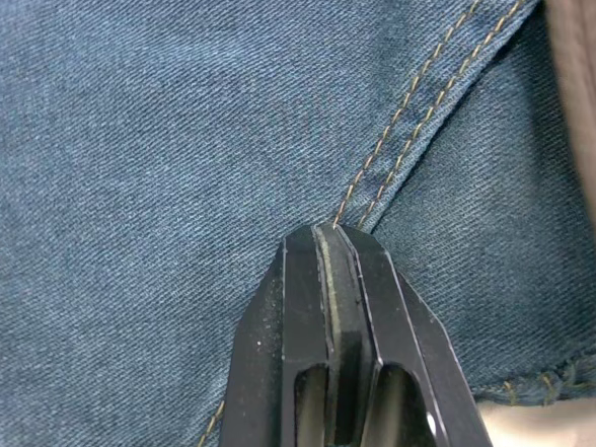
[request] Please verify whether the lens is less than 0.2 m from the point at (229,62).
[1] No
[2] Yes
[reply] [2]
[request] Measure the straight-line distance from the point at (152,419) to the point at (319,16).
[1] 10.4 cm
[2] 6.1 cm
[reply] [1]
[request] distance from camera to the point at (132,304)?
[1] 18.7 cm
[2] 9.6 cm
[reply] [2]
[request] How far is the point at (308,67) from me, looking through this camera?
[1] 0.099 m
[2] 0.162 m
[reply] [1]
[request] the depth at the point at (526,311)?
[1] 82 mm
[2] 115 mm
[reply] [1]
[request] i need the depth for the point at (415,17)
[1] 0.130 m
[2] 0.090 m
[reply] [2]
